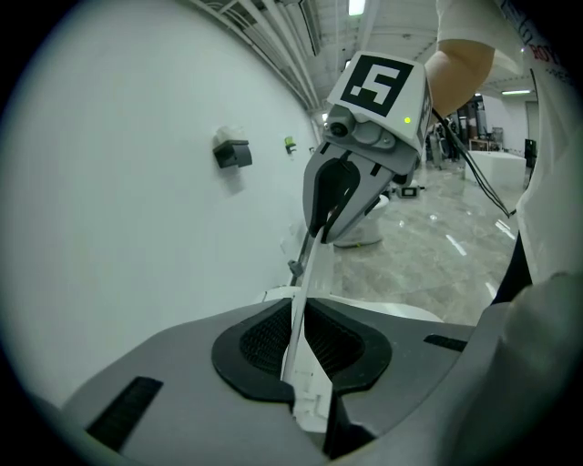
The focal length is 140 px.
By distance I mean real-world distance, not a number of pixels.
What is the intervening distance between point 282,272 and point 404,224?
4.762ft

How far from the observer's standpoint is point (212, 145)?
1.766 feet

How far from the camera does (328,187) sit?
0.555ft

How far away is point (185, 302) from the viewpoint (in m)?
0.357

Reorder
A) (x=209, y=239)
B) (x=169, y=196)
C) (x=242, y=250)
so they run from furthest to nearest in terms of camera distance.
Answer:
(x=242, y=250) > (x=209, y=239) > (x=169, y=196)

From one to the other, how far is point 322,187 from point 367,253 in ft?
4.098

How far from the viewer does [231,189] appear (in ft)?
2.116

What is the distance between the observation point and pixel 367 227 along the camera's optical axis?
4.109 ft

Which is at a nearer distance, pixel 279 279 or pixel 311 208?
pixel 311 208

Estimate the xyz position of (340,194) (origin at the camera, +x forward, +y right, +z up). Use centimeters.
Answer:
(18.6, 6.4, 5.2)

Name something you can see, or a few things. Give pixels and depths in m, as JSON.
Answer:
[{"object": "small dark box", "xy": [232, 153], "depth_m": 0.553}]

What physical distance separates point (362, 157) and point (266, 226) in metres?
0.826

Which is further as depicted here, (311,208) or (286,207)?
(286,207)

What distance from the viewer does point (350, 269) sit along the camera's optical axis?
1116 mm

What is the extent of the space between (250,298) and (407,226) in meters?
1.683

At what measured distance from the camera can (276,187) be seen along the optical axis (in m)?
1.129

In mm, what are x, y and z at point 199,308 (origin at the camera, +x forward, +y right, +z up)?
(401, -342, -277)

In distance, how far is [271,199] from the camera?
1023mm
